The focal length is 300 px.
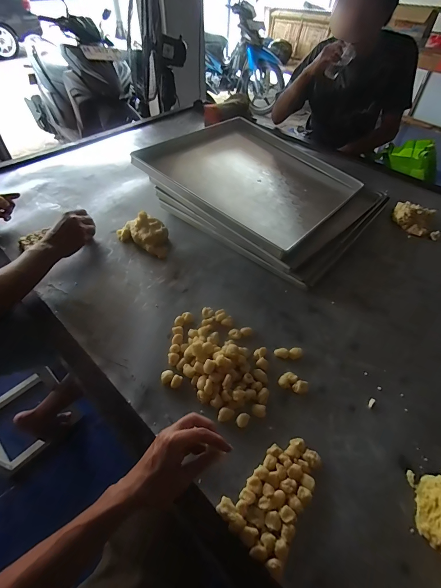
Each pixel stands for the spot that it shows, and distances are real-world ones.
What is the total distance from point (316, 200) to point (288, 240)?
226 millimetres

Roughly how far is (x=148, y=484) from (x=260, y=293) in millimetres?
437

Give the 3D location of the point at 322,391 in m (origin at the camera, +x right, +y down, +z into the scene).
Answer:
(0.182, 0.174, 0.541)

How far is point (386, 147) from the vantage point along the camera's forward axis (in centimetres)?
128.3

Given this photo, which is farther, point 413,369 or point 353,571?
point 413,369

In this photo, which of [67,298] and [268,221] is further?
[268,221]

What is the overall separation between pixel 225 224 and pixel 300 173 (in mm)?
388

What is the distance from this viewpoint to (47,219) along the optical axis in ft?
2.88

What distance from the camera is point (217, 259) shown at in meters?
0.75

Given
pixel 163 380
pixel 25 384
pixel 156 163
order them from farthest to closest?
pixel 25 384, pixel 156 163, pixel 163 380

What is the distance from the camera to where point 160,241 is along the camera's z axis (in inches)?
29.92

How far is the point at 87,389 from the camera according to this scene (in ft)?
3.70

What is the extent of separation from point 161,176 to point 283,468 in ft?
2.26

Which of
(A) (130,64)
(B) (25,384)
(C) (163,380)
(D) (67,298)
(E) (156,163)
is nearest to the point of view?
(C) (163,380)

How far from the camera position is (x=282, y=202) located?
81.7 cm

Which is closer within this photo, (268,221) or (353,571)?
(353,571)

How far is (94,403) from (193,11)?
1.99 m

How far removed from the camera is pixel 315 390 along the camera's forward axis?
1.781 feet

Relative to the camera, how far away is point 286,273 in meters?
0.68

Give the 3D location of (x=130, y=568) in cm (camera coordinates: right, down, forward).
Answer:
(-12.9, 39.3, 43.3)

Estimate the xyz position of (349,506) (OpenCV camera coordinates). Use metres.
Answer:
(0.179, 0.295, 0.420)

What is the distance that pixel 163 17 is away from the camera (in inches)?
60.03

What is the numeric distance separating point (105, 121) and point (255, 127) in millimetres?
1533
